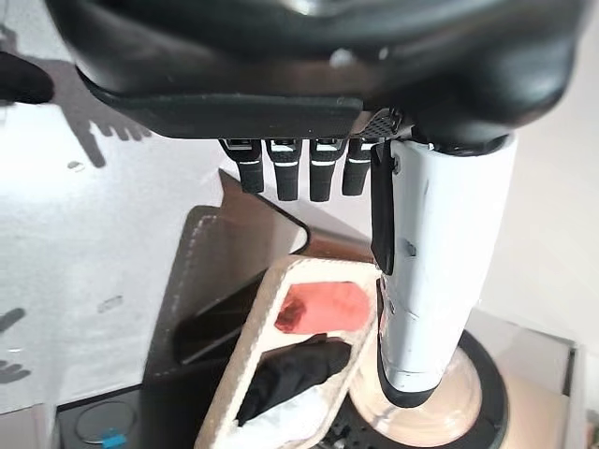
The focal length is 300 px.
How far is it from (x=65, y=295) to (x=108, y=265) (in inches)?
3.25

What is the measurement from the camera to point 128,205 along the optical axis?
612mm

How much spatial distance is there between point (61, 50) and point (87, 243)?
0.328m

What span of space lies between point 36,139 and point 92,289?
0.281 meters

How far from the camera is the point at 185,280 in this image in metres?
0.739

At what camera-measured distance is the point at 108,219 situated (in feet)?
1.916

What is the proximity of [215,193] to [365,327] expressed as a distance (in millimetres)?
465

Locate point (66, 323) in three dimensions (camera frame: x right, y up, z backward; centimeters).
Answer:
(-44.8, -19.1, -56.9)

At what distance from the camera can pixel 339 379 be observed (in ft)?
2.058

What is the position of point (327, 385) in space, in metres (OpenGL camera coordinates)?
(0.040, -0.337, -0.623)

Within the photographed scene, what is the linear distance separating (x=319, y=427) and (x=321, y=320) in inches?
11.87

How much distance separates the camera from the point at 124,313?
641 millimetres

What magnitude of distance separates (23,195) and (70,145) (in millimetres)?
107

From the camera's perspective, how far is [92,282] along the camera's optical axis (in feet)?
1.920

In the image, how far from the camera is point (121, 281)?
624mm

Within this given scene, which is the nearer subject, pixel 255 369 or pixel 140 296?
pixel 255 369

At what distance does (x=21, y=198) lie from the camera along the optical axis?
1.599ft

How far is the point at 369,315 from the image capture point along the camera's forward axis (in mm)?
624

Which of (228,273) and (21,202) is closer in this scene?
(21,202)

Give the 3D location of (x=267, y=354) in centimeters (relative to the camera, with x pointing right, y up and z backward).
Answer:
(-6.5, -21.5, -49.2)
